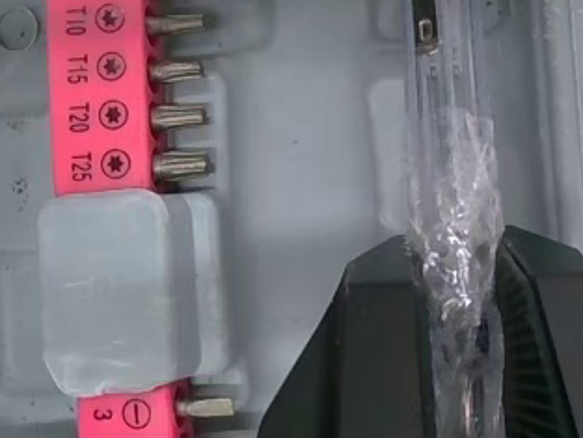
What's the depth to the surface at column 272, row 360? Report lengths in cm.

13

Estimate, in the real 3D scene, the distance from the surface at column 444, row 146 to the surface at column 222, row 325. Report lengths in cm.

5

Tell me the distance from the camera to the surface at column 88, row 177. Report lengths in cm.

12

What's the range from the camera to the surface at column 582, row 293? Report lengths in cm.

7

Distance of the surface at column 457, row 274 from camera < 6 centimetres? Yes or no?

No.

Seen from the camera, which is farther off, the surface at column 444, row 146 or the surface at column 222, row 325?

surface at column 222, row 325

